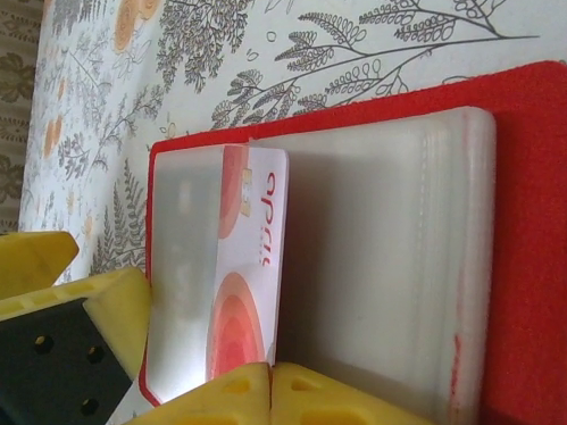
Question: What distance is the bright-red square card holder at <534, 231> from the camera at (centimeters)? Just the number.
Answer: 7.1

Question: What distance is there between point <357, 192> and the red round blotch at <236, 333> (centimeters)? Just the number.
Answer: 4.4

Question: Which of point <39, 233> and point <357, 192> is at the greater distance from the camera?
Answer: point <39, 233>

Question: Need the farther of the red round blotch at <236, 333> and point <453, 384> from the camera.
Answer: red round blotch at <236, 333>

